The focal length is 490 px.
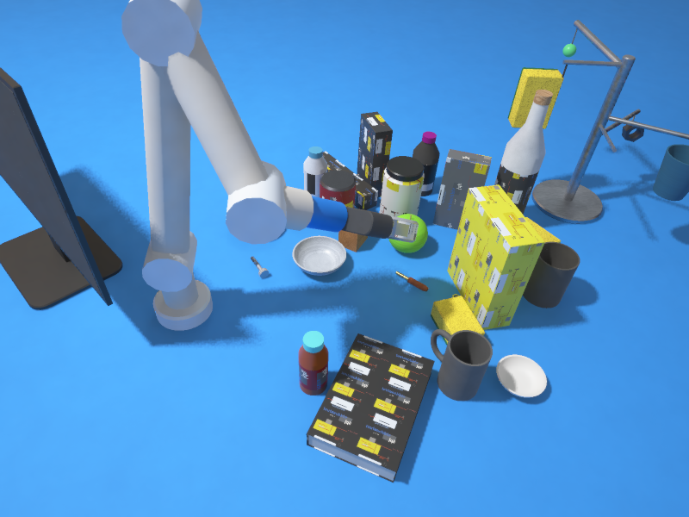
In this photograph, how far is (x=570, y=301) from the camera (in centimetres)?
93.6

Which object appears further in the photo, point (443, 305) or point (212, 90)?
point (443, 305)

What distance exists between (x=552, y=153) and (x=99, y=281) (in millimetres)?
1143

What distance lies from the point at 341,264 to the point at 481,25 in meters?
1.589

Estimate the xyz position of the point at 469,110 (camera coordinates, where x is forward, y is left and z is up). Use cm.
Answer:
(148.8, -37.8, 44.5)

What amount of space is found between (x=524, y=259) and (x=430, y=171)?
1.341 ft

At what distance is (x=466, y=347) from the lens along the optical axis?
0.777m

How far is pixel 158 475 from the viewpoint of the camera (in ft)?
2.197

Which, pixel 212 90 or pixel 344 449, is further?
pixel 344 449

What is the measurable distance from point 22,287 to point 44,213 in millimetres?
203

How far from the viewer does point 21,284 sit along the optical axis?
895 millimetres

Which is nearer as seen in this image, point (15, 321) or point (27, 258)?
point (15, 321)

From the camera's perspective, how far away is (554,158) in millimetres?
1310

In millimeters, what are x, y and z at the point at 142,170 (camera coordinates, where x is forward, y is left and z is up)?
(1190, 487, 213)

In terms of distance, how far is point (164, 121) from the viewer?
603 millimetres

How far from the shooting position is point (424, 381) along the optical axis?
2.475 feet

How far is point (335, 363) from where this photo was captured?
81.2 cm
